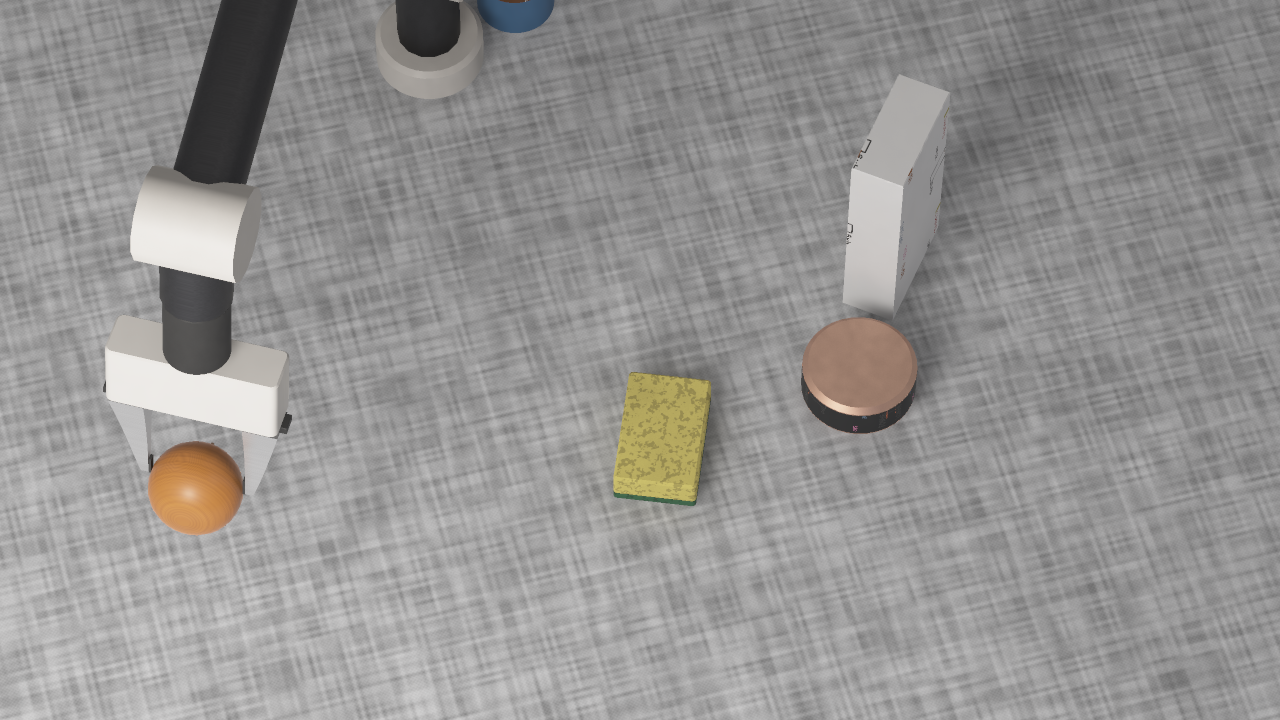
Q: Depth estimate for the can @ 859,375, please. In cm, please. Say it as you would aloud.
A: Three hundred ninety-seven centimetres
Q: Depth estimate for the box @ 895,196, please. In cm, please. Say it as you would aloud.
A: Three hundred ninety centimetres
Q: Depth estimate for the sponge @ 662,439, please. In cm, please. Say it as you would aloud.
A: Three hundred ninety-five centimetres
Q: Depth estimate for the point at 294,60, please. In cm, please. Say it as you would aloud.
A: Four hundred sixteen centimetres
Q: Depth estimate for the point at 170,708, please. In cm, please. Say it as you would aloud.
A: Three hundred eighty-six centimetres
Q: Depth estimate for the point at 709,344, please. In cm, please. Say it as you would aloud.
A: Four hundred two centimetres
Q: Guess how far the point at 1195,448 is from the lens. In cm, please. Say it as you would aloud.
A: Three hundred ninety-eight centimetres
